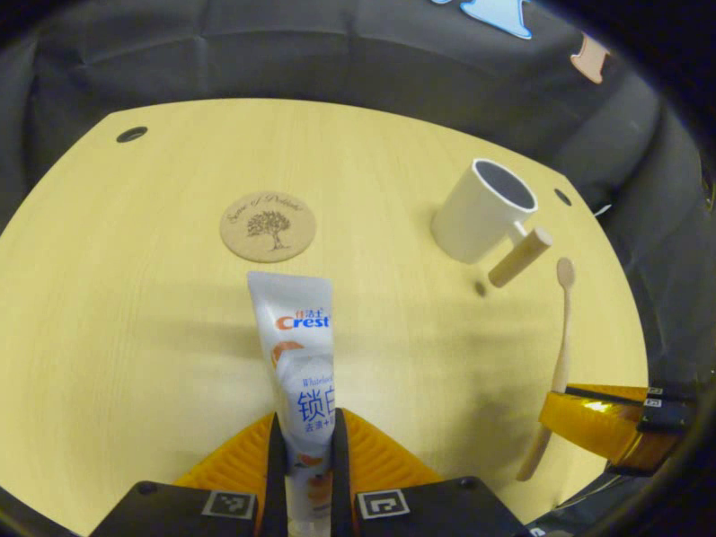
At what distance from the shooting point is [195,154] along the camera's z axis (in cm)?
34.0

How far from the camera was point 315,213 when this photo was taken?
304mm

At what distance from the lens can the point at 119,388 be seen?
0.470ft

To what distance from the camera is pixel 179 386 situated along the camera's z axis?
163mm

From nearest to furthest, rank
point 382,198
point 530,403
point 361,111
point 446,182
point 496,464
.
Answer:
point 496,464 < point 530,403 < point 382,198 < point 446,182 < point 361,111

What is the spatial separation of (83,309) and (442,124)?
821mm

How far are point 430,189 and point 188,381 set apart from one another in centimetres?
39.3

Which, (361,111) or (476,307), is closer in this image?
(476,307)

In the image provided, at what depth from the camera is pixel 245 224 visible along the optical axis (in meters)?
0.27

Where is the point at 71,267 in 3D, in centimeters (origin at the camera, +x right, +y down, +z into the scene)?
(-29.9, -1.0, 19.0)

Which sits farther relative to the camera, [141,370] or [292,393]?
[141,370]

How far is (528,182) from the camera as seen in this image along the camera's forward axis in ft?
1.76

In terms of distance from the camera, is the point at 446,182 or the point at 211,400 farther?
the point at 446,182

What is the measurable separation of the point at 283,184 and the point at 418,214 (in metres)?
0.17

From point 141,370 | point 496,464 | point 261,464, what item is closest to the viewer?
point 261,464

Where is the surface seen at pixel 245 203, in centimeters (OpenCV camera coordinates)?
(-12.0, -8.3, 29.1)

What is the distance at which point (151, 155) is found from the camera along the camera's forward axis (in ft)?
1.06

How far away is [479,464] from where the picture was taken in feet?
0.59

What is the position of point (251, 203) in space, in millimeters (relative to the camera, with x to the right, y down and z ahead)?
(-114, -83, 292)

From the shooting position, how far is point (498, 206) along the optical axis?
0.24 meters

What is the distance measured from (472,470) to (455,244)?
25.6cm

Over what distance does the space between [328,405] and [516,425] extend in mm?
229

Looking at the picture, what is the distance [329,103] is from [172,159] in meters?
0.38
